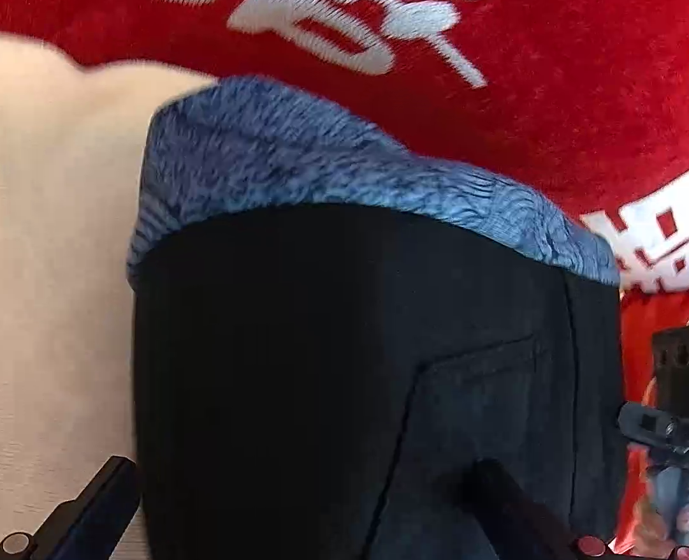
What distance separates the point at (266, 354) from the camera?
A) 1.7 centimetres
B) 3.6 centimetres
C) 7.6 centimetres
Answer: C) 7.6 centimetres
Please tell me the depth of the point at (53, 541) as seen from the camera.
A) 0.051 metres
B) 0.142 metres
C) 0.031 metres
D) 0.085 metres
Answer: A) 0.051 metres
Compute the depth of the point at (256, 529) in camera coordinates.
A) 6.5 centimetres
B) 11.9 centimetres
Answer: A) 6.5 centimetres
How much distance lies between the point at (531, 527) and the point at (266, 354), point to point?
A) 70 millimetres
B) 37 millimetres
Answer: A) 70 millimetres
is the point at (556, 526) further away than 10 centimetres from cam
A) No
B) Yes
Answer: A) No
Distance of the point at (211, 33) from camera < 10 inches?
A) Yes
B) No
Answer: A) Yes
